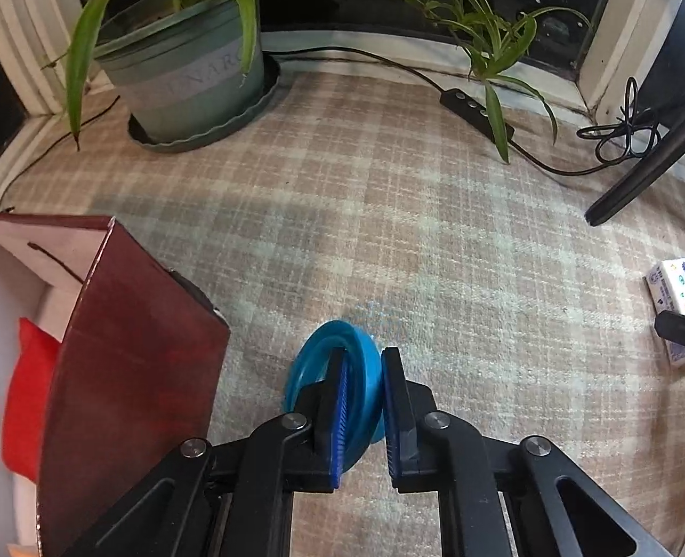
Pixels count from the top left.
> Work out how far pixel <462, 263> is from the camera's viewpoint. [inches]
The camera is 7.0 in from pixel <462, 263>.
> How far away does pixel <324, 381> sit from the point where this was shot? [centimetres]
I'd estimate 10.0 cm.
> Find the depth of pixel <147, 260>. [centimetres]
I'd estimate 9.2 cm.
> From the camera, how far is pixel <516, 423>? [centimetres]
The depth is 13.8 cm.
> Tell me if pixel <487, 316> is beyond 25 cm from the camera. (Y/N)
N
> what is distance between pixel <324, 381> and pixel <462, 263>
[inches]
Around 4.5 in, point to point.
